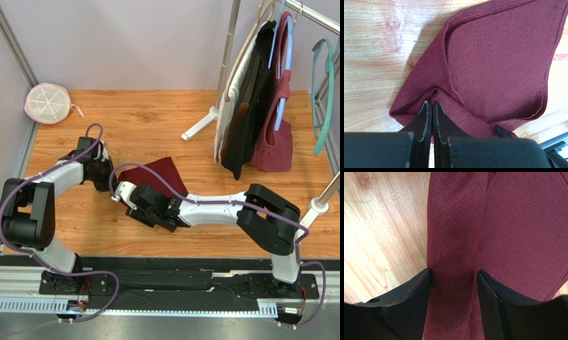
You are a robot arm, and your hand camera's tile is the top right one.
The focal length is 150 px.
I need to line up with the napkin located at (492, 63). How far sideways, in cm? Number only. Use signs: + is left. -7.0
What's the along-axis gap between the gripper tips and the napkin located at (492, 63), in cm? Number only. 5.4
